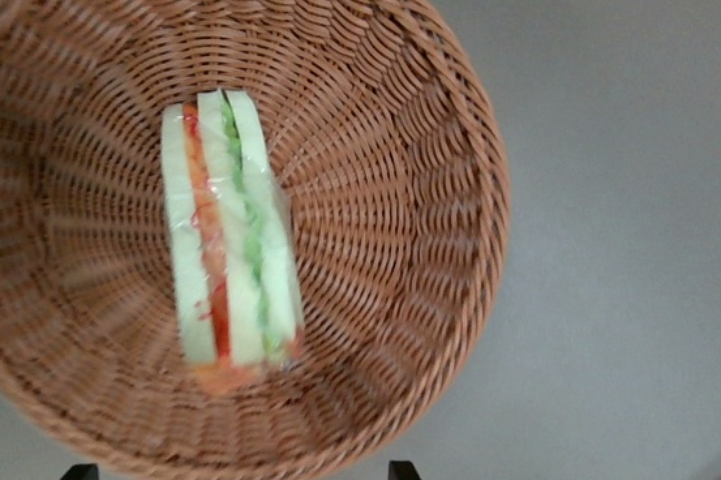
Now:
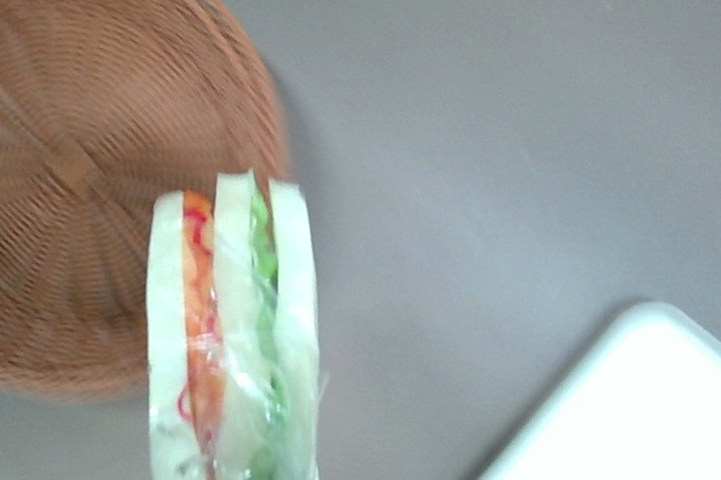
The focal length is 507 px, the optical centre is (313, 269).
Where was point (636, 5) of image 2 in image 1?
out of view
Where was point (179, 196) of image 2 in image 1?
moved
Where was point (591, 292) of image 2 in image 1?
out of view
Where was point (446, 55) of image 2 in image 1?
[667, 156]
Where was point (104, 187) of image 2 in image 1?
hidden
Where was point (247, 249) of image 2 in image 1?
moved
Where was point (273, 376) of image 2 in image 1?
moved
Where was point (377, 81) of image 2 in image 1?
[587, 172]
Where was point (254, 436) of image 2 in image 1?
moved
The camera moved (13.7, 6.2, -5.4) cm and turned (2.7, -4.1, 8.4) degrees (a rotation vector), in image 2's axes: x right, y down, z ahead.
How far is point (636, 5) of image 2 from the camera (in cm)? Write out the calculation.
Match in image 1: out of view, so can't triangulate
Estimated depth ≈ 34.8 cm
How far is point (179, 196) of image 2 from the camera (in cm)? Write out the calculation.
Match in image 1: it moved, so can't triangulate
Estimated depth ≈ 13.1 cm
